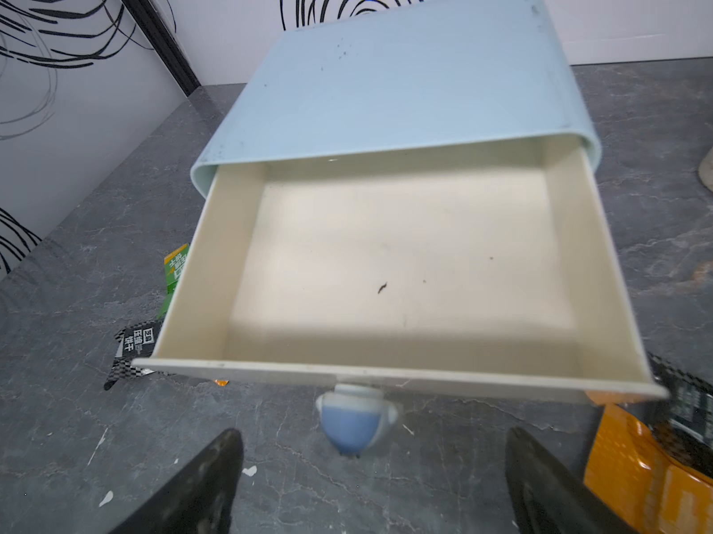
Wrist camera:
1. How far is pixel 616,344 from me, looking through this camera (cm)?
8.9
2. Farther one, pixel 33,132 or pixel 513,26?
pixel 33,132
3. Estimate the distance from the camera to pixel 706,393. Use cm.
16.3
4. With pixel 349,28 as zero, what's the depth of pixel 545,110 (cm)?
-7.9
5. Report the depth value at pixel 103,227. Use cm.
44.7
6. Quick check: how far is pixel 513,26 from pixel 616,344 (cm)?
13.8
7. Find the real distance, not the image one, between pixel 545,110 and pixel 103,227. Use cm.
54.7
